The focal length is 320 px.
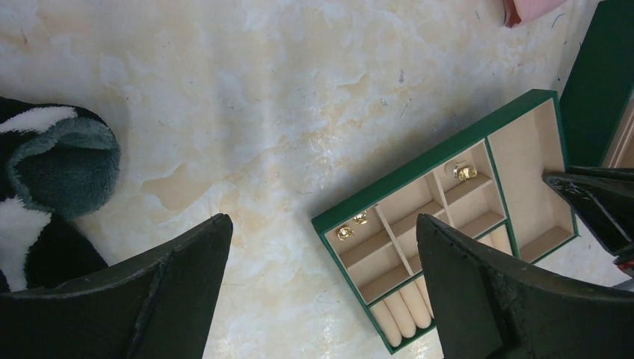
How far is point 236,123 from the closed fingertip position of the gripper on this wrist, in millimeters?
108

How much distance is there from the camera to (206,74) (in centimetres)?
20.5

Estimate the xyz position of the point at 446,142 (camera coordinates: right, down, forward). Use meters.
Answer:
(0.099, -0.030, 0.257)

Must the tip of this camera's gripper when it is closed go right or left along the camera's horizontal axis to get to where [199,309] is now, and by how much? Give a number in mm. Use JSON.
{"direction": "left", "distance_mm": 43}

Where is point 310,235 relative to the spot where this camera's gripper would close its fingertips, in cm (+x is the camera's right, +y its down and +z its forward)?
(-0.9, 2.6, 11.3)

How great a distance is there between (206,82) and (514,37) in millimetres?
277

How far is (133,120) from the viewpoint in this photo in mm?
195

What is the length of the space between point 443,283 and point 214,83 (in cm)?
17.7

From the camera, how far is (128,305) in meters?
0.072

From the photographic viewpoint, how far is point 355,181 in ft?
0.875

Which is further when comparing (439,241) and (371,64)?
(371,64)

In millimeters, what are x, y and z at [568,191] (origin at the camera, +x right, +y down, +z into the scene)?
(214, 10, 278)

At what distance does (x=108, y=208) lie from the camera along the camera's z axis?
7.92 inches

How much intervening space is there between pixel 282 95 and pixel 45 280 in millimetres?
178

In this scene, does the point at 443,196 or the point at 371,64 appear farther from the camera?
the point at 443,196

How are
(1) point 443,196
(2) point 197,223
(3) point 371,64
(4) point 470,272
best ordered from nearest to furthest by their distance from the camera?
(4) point 470,272 → (2) point 197,223 → (3) point 371,64 → (1) point 443,196

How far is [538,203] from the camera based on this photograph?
30.7 centimetres

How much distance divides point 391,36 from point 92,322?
0.825ft

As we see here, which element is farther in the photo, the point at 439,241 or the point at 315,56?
the point at 315,56

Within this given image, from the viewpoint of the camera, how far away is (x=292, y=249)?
25.9cm

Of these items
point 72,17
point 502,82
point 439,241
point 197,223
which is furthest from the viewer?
point 502,82

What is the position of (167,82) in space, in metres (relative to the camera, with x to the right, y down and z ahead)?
(-0.095, -0.060, 0.198)

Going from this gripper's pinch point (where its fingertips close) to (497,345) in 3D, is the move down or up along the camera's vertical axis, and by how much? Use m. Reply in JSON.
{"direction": "down", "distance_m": 0.021}

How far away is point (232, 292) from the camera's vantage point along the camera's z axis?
24.8 cm

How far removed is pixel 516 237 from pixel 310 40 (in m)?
0.261

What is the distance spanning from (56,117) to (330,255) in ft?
0.669

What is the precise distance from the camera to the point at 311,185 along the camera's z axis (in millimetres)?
252
